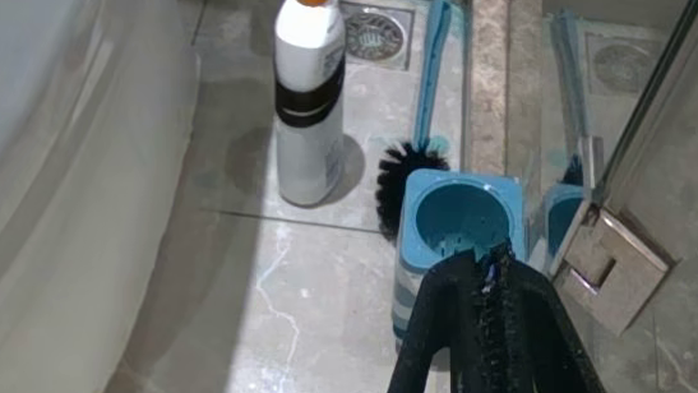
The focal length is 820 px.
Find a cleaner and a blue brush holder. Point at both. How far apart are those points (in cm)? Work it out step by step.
Cleaner: at (311, 17), depth: about 68.9 cm
Blue brush holder: at (465, 208), depth: about 72.1 cm
Gap in the image plane: about 20.5 cm
Depth gap = 72.1 - 68.9 = 3.2 cm
Straight-line distance = sqrt(gap in the image plane^2 + depth gap^2) = sqrt(20.5^2 + 3.2^2) = 20.7 cm
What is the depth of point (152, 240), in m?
0.824
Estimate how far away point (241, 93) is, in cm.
91.9
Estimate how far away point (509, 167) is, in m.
0.868
